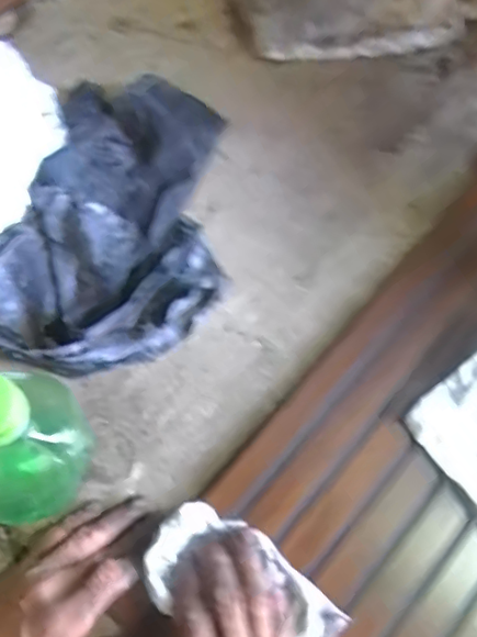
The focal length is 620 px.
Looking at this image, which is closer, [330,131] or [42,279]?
[42,279]

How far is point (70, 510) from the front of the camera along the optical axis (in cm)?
42.6

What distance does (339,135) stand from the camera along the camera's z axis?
568mm

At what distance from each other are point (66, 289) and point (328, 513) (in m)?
0.256

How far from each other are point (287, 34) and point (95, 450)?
39.6cm

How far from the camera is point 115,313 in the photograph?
45.0cm

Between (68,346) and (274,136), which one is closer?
(68,346)

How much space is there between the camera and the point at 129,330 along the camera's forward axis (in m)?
0.455

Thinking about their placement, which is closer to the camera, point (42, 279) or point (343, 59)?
point (42, 279)

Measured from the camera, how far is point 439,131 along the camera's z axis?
57.4 centimetres

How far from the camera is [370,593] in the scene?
419mm

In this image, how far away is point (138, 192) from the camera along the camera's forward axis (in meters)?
0.522

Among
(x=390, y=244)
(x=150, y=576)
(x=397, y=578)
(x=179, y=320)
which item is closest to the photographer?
(x=150, y=576)

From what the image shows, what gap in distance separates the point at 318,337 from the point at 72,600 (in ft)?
0.862

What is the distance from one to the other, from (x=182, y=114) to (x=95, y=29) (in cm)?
14.3

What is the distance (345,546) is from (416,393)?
123 mm

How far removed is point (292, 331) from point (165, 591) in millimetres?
220

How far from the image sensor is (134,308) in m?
0.456

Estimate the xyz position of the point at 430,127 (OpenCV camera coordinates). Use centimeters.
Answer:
(16.3, -16.0, 57.4)

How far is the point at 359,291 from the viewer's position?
51.0 cm

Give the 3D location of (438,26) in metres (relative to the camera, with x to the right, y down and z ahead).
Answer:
(0.173, -0.252, 0.598)

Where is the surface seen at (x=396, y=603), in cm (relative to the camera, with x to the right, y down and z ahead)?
(10.9, 19.7, 41.9)

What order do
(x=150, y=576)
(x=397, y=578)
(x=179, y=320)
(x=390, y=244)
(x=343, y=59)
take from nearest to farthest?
(x=150, y=576)
(x=397, y=578)
(x=179, y=320)
(x=390, y=244)
(x=343, y=59)
